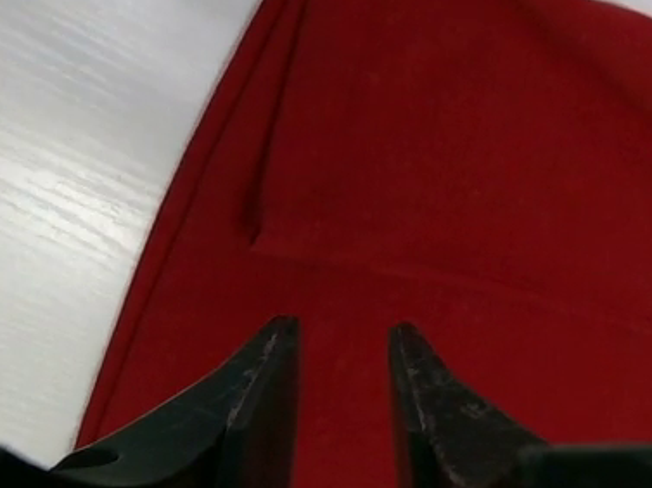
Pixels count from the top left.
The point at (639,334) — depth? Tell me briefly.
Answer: About 0.263m from the camera.
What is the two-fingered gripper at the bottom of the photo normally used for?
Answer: It is used for grasping and holding objects.
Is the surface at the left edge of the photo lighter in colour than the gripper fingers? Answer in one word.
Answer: Yes
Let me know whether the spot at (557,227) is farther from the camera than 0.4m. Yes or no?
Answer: No
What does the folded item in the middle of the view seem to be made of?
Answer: Fabric
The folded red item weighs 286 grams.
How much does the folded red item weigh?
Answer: The folded red item weighs 286 grams.
